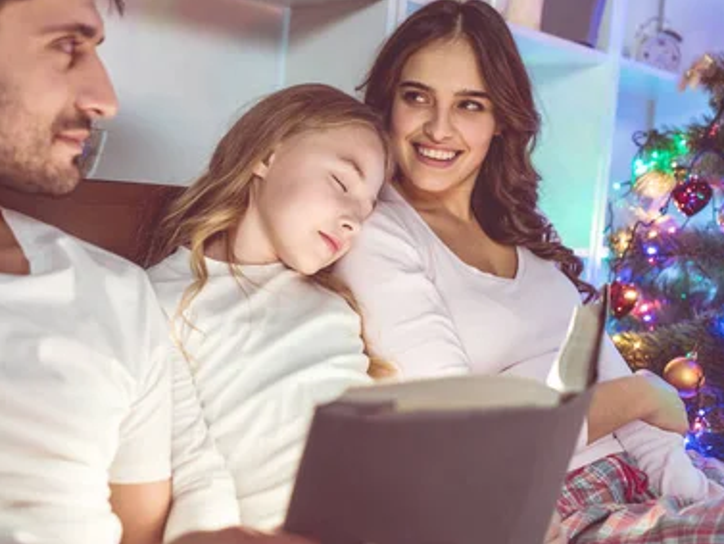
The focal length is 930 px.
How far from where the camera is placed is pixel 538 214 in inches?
66.8

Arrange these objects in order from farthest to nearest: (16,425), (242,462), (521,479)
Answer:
(242,462), (16,425), (521,479)

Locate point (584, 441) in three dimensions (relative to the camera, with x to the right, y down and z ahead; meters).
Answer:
(0.28, 0.21, 1.19)

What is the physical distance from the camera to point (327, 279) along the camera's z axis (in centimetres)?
129

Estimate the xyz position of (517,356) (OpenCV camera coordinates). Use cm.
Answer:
(23, 13, 144)

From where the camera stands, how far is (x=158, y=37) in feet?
5.36

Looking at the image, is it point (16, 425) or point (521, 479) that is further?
point (16, 425)

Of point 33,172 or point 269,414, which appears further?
point 269,414

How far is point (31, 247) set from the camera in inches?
35.1

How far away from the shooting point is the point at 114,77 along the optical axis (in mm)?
1577

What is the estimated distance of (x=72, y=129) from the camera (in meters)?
0.83

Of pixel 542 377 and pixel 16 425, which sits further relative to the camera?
pixel 542 377

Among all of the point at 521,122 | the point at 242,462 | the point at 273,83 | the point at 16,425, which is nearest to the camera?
the point at 16,425

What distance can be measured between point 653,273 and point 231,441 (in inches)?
57.9

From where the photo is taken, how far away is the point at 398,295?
129 cm

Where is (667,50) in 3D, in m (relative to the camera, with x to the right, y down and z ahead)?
(0.85, -0.61, 2.64)

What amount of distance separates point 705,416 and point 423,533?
1.66m

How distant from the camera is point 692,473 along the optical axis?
1471 millimetres

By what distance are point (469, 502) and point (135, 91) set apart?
119cm

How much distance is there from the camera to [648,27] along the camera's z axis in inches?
111

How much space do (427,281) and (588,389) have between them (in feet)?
2.24

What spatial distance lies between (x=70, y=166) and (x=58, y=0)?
15cm

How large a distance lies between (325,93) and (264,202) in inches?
7.9
